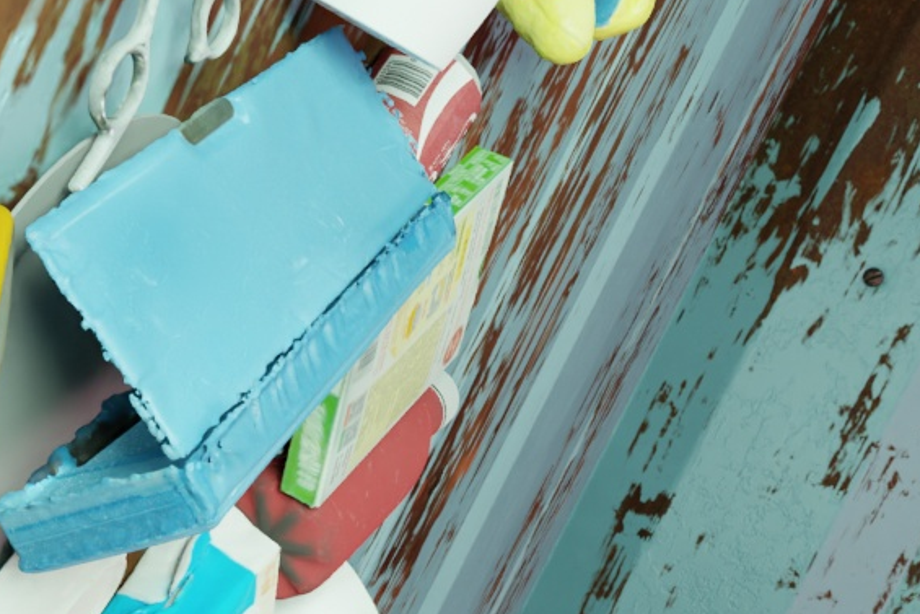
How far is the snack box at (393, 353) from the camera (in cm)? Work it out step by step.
Opposite edges: (509, 158), (311, 505)
Actual size parallel to the image plane ~ 20.5 cm
Size in pixels = sqrt((509 - 311)**2 + (505 - 158)**2) = 400 px
Focal length ~ 1490 px
Distance = focal length * actual size / size in pixels = 1490 * 20.5 / 400 = 76.4 cm
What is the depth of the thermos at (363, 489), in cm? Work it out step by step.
Opposite edges: (236, 508), (457, 395)
Actual size parallel to the image plane ~ 14.4 cm
Size in pixels = sqrt((457 - 236)**2 + (508 - 395)**2) = 248 px
Distance = focal length * actual size / size in pixels = 1490 * 14.4 / 248 = 86.5 cm
